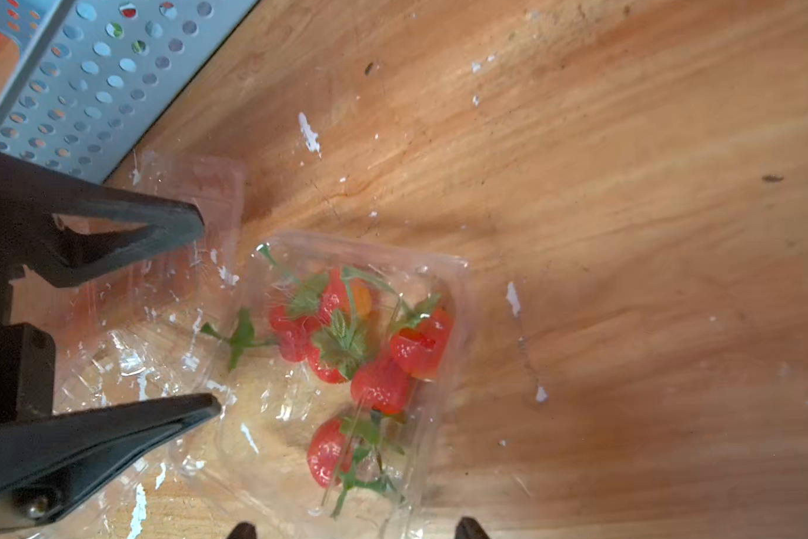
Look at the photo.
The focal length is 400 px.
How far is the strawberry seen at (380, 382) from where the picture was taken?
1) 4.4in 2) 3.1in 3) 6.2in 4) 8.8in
3)
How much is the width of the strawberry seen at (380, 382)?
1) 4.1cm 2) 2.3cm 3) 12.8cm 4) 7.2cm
2)
